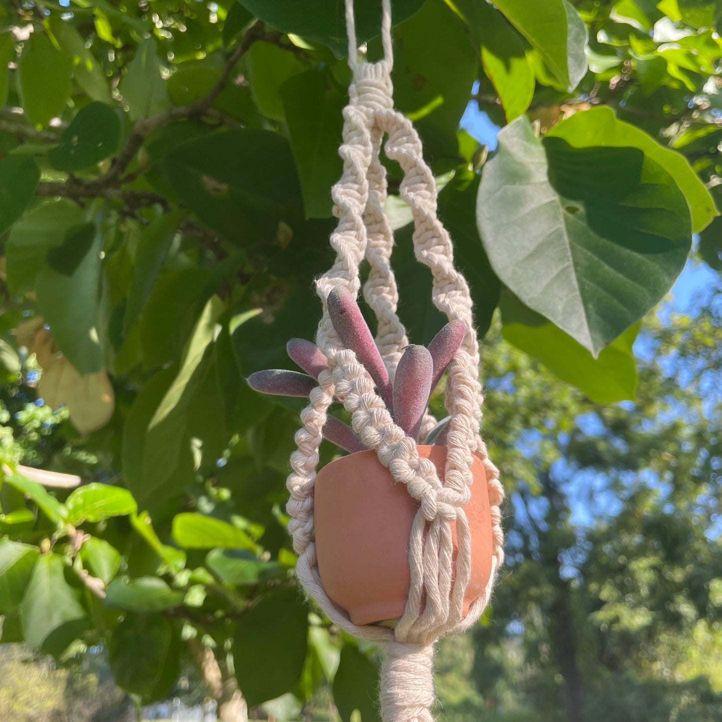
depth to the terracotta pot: 327 millimeters.
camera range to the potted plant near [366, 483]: 332 millimeters.
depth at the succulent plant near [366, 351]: 350 millimeters.
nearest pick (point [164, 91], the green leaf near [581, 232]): The green leaf near [581, 232].
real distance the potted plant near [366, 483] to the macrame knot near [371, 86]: 156 millimeters.
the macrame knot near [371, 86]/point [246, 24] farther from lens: Point [246, 24].
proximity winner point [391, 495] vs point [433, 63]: Point [391, 495].
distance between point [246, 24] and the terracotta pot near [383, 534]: 346 millimeters.
